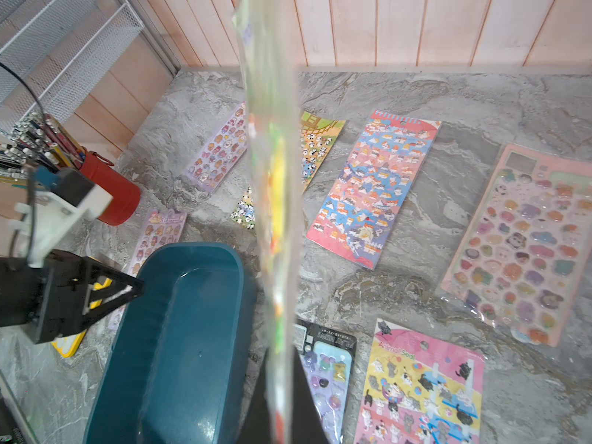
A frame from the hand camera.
The camera is separated from point (38, 231) by 8.0 inches.
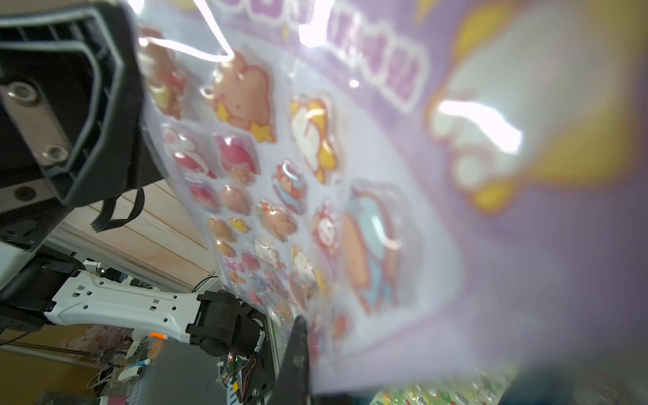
The camera is separated from point (178, 334) by 13.8 inches.
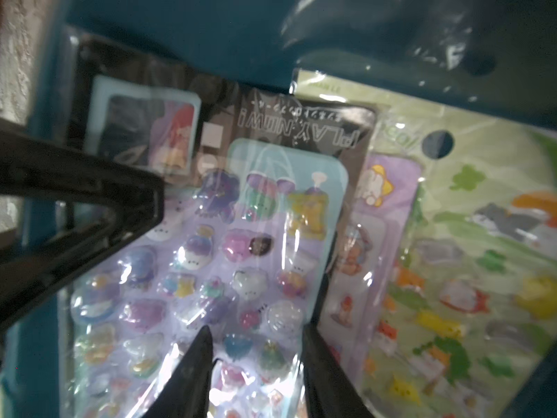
The camera is separated from point (86, 351) by 3.5 inches.
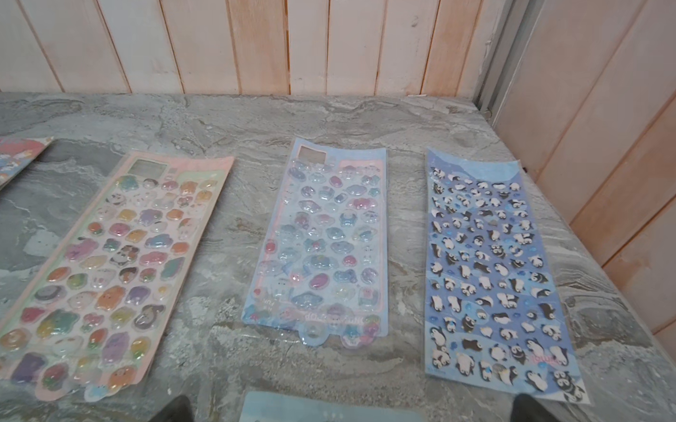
The camera is separated from point (435, 46) by 16.5 inches.
